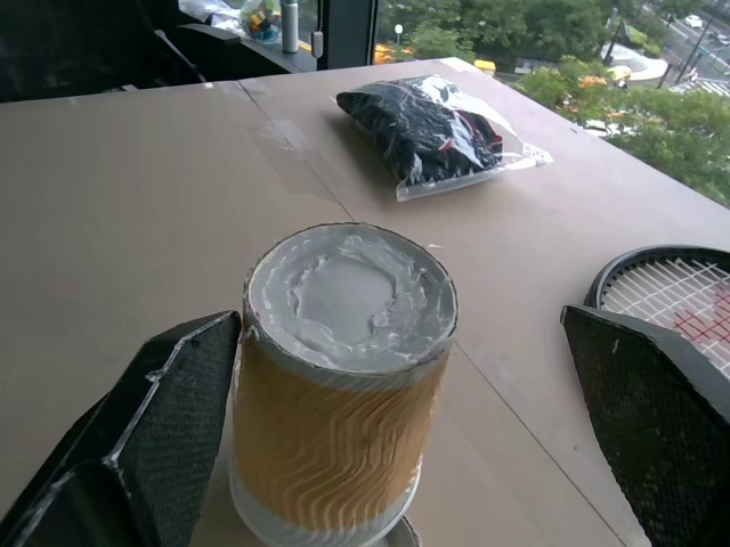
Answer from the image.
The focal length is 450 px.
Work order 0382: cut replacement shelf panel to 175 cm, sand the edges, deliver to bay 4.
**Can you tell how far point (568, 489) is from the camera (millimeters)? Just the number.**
241

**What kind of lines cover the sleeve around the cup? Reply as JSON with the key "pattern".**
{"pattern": "wavy ridges"}

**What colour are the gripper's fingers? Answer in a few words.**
Black

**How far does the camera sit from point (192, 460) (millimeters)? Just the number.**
74

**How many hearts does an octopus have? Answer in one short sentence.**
An octopus has three hearts.

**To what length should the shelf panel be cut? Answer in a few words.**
175 cm

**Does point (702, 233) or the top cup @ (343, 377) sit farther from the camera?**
point (702, 233)

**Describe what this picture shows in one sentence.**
A upside-down paper cup with a brown sleeve stands between two black gripper fingers on a table, with a clear bag of dark material and part of a racket nearby and a window looking out on trees and a street.

